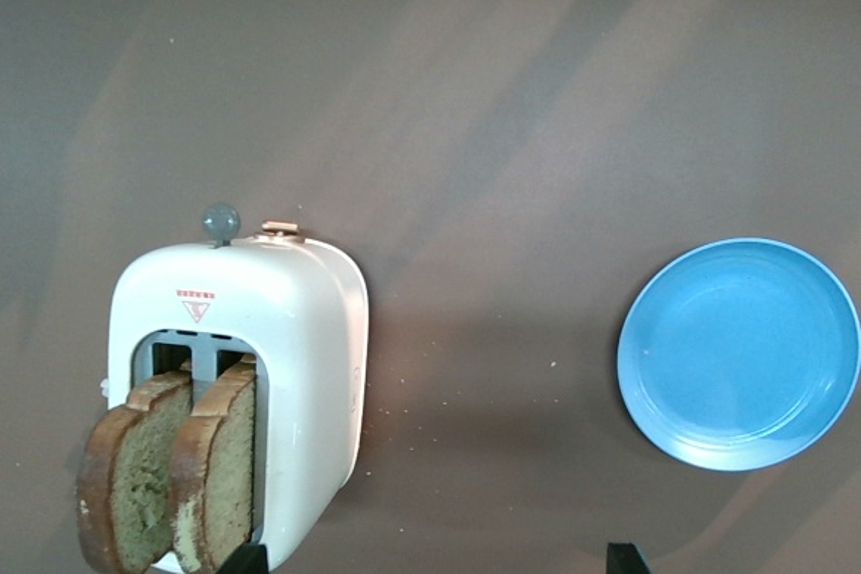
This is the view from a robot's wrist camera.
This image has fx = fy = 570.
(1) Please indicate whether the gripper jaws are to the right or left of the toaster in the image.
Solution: right
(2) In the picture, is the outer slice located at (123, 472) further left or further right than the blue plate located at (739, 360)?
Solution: left
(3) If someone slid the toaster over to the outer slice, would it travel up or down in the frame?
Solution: down
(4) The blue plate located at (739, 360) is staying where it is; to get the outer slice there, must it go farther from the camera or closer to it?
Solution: farther
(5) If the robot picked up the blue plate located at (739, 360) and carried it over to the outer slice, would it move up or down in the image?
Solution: down
